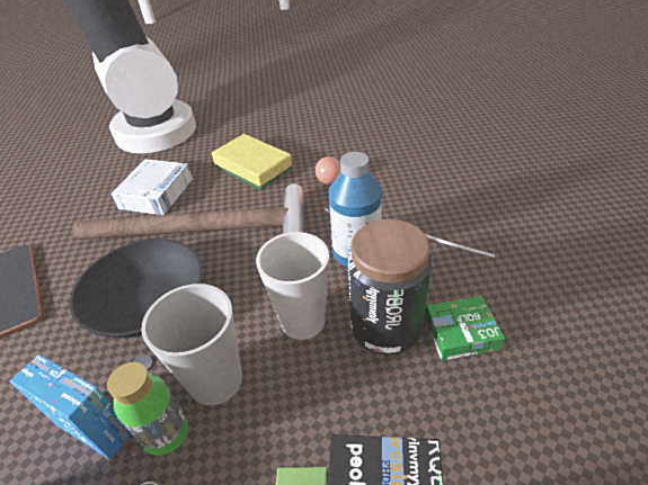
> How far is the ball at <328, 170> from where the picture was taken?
65.8 cm.
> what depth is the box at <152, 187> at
65.9 cm.
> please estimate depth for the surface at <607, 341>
45.9 cm.
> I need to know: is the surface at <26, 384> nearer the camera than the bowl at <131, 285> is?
Yes.
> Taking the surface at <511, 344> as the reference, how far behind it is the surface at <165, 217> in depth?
14.9 cm.
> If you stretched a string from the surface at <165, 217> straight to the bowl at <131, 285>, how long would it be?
10.5 cm.
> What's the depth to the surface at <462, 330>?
45.5 cm.
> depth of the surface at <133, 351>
49.0 cm.
